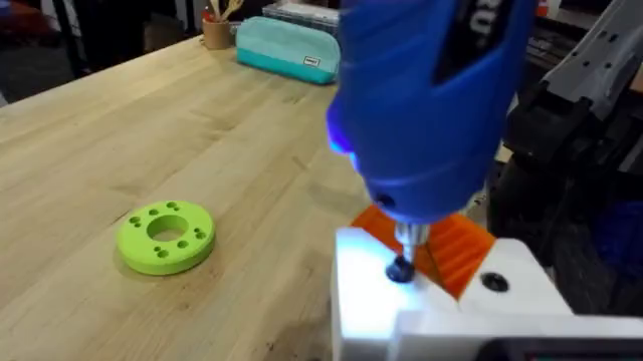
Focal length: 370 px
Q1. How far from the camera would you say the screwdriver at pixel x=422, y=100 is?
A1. 74 mm

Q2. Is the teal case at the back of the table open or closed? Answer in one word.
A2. Closed

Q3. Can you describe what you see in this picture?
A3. A blue power tool points down at a dark screw on a white part with an orange piece beside it, while a green disc with holes and a teal case sit on a light wooden table.

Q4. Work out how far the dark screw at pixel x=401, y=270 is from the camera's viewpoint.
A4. 92 mm

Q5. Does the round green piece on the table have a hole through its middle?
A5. Yes, it does.

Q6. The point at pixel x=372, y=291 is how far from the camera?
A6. 89 mm

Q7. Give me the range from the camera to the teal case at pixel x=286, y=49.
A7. 682 mm

